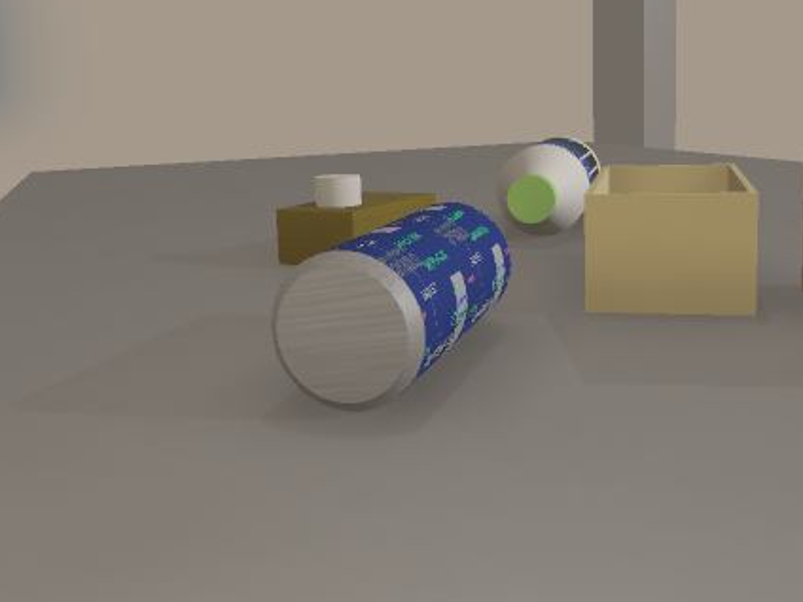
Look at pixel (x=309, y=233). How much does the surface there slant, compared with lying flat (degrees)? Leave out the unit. 90
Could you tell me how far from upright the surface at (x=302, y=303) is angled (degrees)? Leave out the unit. 0
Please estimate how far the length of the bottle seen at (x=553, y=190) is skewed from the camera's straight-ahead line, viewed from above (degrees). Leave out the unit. 17
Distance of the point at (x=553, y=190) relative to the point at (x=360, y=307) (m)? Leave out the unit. 0.330
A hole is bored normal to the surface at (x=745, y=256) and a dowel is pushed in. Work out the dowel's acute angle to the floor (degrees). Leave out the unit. 0
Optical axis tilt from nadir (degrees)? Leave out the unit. 78
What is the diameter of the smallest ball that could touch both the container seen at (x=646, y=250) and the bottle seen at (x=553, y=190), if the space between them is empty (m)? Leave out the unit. 0.041
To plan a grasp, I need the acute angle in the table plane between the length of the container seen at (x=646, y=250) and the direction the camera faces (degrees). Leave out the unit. 15
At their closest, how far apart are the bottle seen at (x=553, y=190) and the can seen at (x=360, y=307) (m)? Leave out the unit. 0.190
